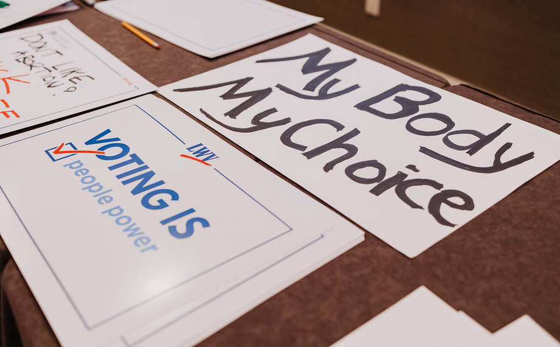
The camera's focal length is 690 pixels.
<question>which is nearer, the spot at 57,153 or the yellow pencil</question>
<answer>the spot at 57,153</answer>
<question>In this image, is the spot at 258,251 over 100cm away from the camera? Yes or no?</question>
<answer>no</answer>
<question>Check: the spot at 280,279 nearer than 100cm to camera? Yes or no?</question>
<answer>yes</answer>
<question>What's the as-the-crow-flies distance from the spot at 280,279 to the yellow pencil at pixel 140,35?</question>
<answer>66.9cm</answer>
